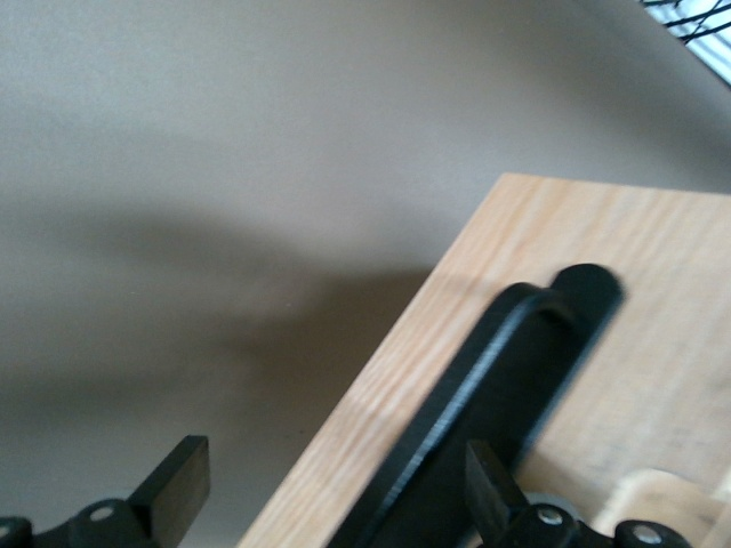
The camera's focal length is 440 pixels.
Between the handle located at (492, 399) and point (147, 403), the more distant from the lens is point (147, 403).
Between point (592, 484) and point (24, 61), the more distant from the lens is point (24, 61).
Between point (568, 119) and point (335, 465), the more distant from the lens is point (568, 119).
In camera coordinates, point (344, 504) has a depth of one hundred eighty millimetres.
